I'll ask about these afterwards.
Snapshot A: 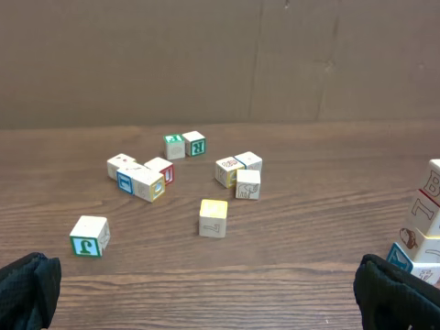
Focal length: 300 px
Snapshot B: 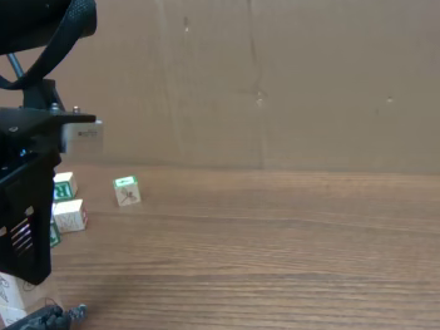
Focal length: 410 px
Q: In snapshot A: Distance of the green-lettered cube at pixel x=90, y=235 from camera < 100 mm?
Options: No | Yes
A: No
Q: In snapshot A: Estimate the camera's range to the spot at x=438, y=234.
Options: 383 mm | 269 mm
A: 269 mm
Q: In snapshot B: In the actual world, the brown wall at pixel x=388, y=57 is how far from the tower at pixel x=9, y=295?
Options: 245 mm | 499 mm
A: 499 mm
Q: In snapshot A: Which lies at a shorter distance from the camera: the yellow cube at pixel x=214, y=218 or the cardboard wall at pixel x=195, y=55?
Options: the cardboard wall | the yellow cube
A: the yellow cube
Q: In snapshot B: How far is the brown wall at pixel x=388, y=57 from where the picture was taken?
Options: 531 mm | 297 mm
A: 531 mm
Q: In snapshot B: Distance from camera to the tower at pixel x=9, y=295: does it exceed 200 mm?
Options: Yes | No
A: Yes
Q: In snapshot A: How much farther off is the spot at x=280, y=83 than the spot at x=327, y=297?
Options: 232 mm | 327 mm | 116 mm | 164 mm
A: 327 mm
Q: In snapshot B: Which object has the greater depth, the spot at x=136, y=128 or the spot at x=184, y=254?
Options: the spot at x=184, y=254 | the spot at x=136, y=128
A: the spot at x=136, y=128
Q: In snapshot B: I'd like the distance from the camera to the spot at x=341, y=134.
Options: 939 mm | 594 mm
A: 594 mm
